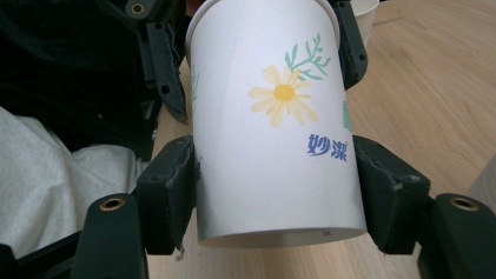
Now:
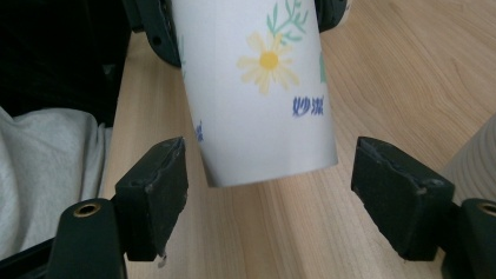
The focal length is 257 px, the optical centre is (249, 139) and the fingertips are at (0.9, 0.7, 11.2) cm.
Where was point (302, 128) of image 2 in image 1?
[319, 170]
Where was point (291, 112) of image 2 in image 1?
[306, 149]
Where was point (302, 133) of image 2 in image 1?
[319, 176]
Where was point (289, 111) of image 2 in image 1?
[304, 147]
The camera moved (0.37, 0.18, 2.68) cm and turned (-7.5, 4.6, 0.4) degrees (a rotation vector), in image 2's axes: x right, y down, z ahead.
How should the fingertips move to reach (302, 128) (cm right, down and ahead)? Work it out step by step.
Same point in image 1: (319, 170)
Lens distortion: small
With the camera's turn undone = (319, 170) rotated by (7.5, -4.6, -0.4) degrees = (297, 136)
Shift in y = 136 − 128 = 8 px, too small to triangulate
Depth by eye ≈ 10.1 cm
Right of the camera = (x − centre x) × depth / focal length = (302 − 249) × 10.1 / 257 = 2.1 cm
Down from the camera = (y − centre y) × depth / focal length = (128 − 139) × 10.1 / 257 = -0.4 cm
Offset = (right, down, depth) − fingertips = (2.1, -0.4, 10.1) − (0.9, 0.7, 11.2) = (1.2, -1.1, -1.1) cm
Between the fingers? maybe
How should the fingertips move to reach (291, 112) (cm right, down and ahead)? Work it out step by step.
Same point in image 1: (306, 149)
Lens distortion: small
With the camera's turn undone = (306, 149) rotated by (7.5, -4.6, -0.4) degrees = (285, 115)
Shift in x = 285 − 291 = -6 px, too small to triangulate
Depth by eye ≈ 9.9 cm
Right of the camera = (x − centre x) × depth / focal length = (291 − 249) × 9.9 / 257 = 1.6 cm
Down from the camera = (y − centre y) × depth / focal length = (112 − 139) × 9.9 / 257 = -1.0 cm
Offset = (right, down, depth) − fingertips = (1.6, -1.0, 9.9) − (0.9, 0.7, 11.2) = (0.7, -1.7, -1.3) cm
Between the fingers? no
